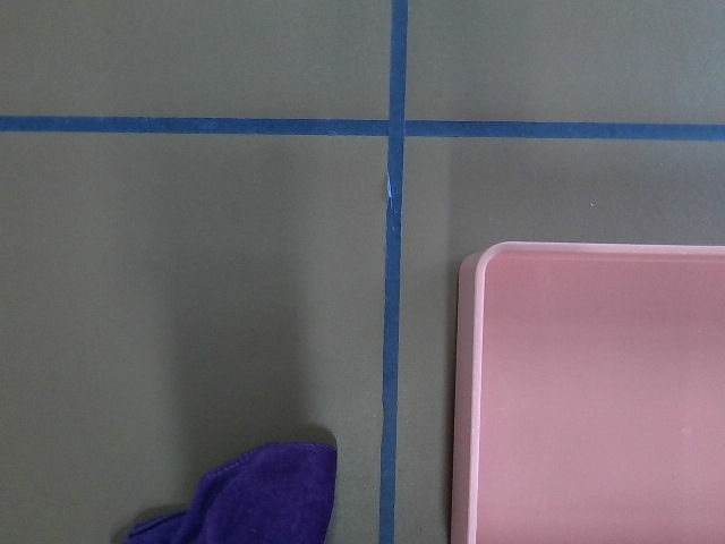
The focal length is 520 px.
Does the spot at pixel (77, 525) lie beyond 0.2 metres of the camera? yes
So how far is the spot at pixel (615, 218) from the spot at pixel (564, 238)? 0.035 metres
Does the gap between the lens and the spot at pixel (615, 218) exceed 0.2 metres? yes
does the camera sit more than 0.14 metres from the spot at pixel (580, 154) yes
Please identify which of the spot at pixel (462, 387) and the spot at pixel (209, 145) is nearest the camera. the spot at pixel (462, 387)
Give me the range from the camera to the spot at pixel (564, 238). 0.341 metres
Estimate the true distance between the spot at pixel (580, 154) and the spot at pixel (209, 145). 0.240 metres
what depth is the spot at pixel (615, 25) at 0.331 metres
